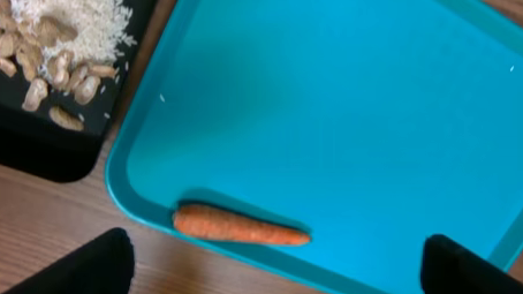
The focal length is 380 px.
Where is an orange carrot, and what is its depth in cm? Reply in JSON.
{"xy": [204, 223], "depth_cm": 32.5}
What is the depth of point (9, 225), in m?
0.33
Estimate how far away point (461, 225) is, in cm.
39.0
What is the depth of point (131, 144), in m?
0.32
